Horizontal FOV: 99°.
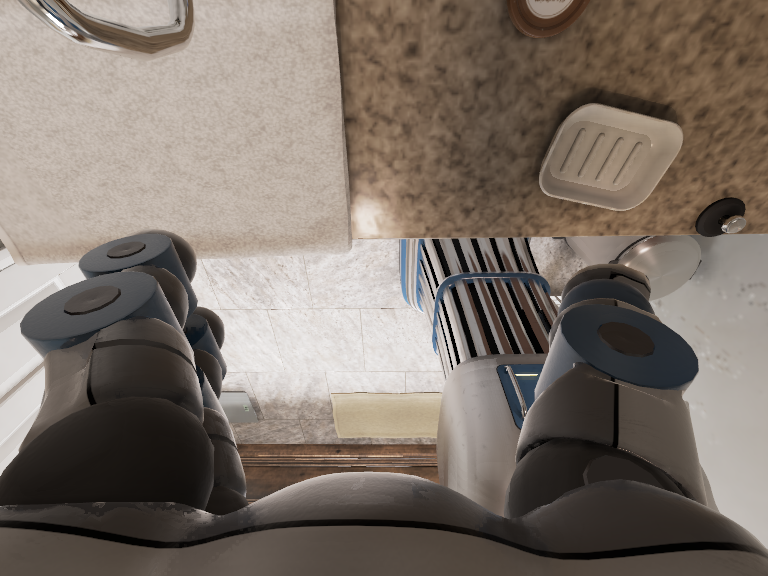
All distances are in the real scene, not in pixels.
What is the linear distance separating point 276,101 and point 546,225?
0.324 meters

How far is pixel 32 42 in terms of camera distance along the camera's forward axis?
28.3 centimetres

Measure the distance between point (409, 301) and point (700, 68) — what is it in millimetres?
1061

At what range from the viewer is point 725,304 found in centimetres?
95.2

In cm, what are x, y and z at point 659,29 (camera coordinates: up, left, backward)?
(22.6, -24.1, -28.7)

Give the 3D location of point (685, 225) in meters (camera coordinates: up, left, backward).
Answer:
(0.075, -0.360, -0.390)

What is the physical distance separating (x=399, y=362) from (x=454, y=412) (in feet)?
4.075

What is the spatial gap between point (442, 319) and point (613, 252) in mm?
622

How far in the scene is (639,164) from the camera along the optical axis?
0.346m

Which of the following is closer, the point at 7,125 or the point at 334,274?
the point at 7,125

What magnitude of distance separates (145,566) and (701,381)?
4.759 feet

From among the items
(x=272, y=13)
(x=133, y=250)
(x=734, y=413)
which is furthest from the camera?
(x=734, y=413)

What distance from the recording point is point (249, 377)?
186.8 cm

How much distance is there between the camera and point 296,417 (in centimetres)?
208.2

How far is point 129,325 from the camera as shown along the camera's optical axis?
62 mm

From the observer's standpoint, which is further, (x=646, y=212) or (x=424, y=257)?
(x=424, y=257)

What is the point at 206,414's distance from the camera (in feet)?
0.272

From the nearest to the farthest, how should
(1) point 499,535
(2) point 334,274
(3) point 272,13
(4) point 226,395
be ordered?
(1) point 499,535 < (3) point 272,13 < (2) point 334,274 < (4) point 226,395

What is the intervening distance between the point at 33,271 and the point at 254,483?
1.657 m

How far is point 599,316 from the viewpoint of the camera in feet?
0.262

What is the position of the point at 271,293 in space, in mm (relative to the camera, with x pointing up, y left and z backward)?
(-26, 524, -1525)

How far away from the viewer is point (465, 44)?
295mm

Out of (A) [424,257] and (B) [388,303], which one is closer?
(A) [424,257]
